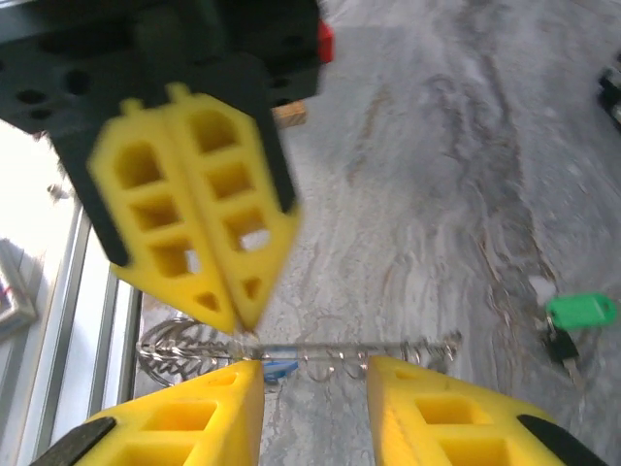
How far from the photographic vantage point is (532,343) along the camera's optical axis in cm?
25.6

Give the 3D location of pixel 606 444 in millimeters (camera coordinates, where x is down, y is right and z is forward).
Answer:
(128, 179, 229)

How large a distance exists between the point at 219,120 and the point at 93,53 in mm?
34

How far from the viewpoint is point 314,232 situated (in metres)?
0.30

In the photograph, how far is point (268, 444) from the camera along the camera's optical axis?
9.14 inches

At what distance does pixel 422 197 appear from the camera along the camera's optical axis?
310 mm

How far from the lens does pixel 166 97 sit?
8.8 centimetres

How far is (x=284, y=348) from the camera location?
258 mm

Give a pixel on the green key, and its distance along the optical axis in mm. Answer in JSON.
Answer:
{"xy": [579, 313], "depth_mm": 261}

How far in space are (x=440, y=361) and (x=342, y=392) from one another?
0.07m

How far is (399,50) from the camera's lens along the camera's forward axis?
1.283 feet

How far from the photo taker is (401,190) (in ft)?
1.03

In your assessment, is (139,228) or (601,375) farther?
(601,375)

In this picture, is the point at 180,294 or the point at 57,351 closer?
the point at 180,294

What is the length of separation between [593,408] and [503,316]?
0.240 ft

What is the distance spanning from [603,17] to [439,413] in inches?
20.43

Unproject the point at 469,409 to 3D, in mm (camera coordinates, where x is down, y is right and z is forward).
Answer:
(32, 29, 69)

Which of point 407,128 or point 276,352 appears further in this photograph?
point 407,128
